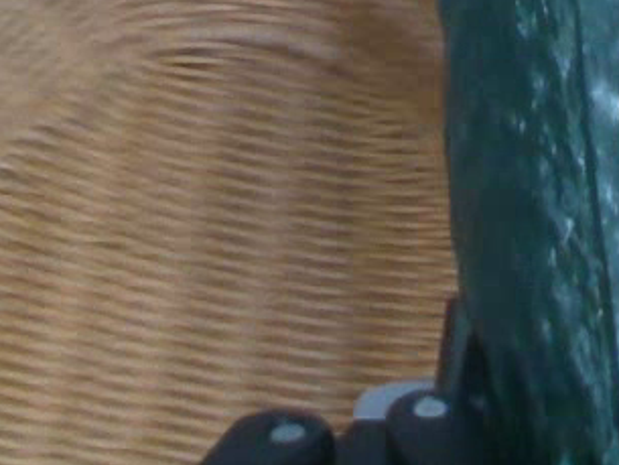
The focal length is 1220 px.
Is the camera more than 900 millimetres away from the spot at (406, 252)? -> No.
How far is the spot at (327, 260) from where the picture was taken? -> 386 millimetres.
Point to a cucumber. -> (577, 137)
